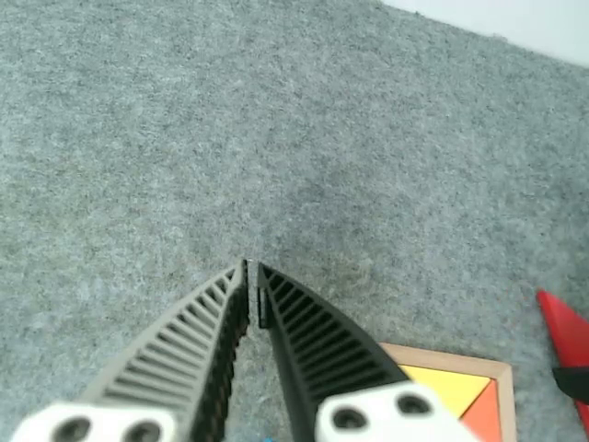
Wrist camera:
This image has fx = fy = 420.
more distant: the point at (368, 188) or the point at (28, 285) = The point at (368, 188).
nearest to cam (the point at (519, 44)|the point at (340, 295)) = The point at (340, 295).
farther of the point at (393, 382) and the point at (229, 21) = The point at (229, 21).
the point at (430, 383) camera depth = 198 millimetres.
